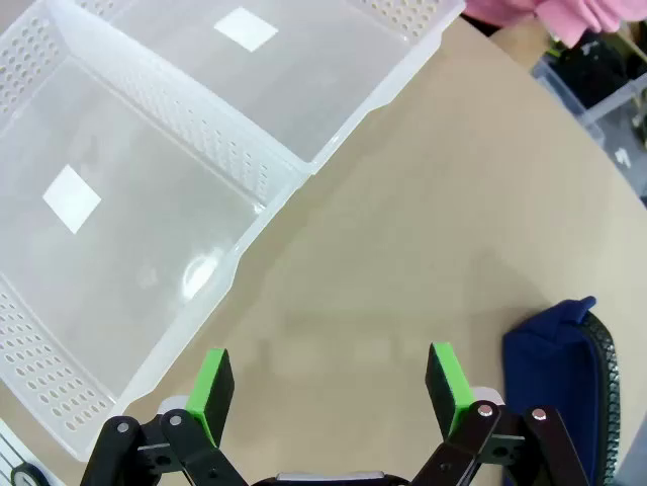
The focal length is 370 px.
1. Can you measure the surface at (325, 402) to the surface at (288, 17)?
approx. 33 cm
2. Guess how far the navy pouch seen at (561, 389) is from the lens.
approx. 22 cm
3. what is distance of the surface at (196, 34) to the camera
approx. 28 cm
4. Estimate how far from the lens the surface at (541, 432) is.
approx. 8 cm
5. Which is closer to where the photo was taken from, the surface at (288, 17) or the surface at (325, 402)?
the surface at (325, 402)
